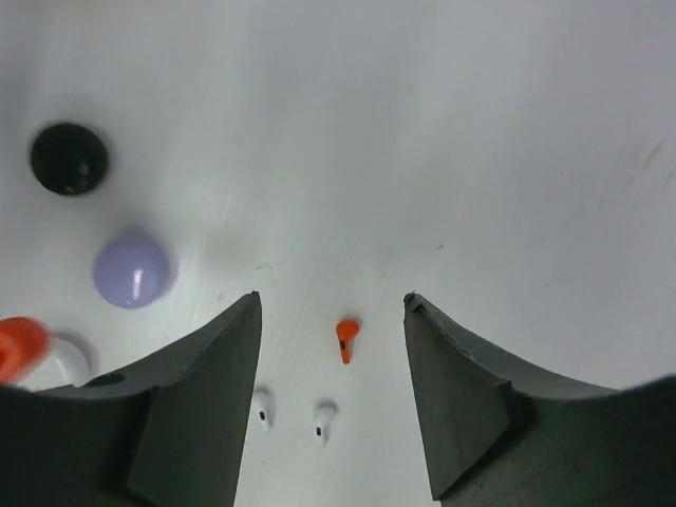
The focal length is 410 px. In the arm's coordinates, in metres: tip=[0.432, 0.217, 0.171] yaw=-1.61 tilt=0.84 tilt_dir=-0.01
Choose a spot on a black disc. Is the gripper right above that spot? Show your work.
Black disc: pixel (69, 155)
Going straight down, the gripper lands at: (340, 268)
Gap right in the picture ≈ -0.176 m
Gap up in the picture ≈ 0.075 m
Picture right, in the arm's axes = (cos(yaw), sin(yaw)) = (cos(-1.61), sin(-1.61)) = (-0.039, -0.999)
Picture up, in the arm's axes = (-sin(yaw), cos(yaw)) = (0.999, -0.039)
Move = gap right · picture right + gap up · picture up = -0.176 · (-0.039, -0.999) + 0.075 · (0.999, -0.039) = (0.082, 0.173) m
Goal = tip + move = (0.432, 0.217) + (0.082, 0.173) = (0.514, 0.390) m
Length of the move = √(0.082² + 0.173²) = 0.191 m
Lined up (within 0.02 m)? 0.191 ≥ 0.02, so no
